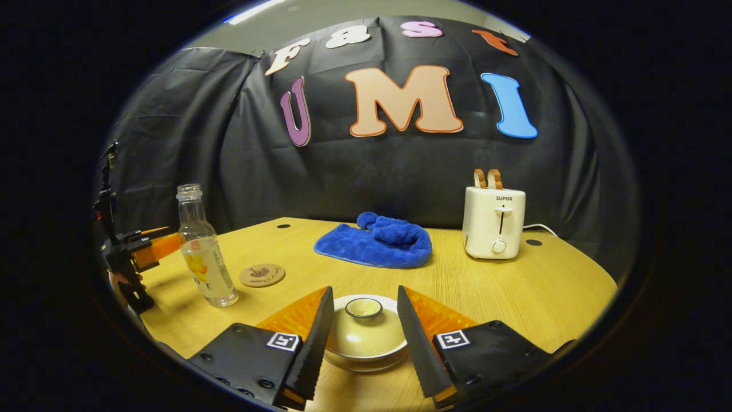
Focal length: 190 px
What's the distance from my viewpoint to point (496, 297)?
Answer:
22.0 centimeters
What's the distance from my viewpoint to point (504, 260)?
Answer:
34.6 centimeters
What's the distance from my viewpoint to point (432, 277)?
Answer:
32.7 centimeters
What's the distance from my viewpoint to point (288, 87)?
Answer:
61.7 centimeters
